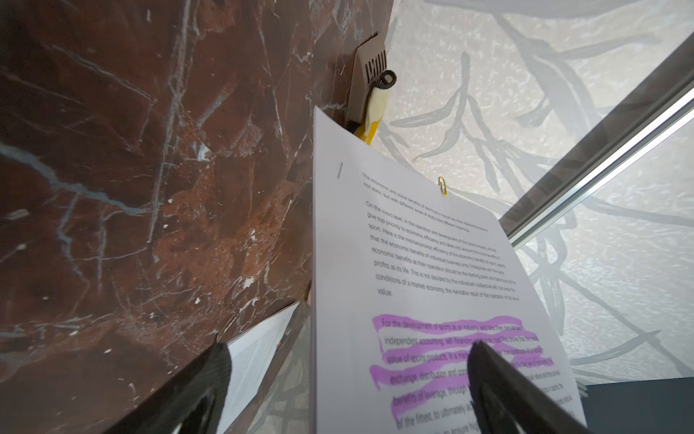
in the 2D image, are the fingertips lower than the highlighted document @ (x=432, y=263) yes
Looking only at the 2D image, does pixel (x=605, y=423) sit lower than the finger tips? yes
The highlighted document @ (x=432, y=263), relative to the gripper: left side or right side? right
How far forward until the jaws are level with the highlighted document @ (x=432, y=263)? about 7.8 cm
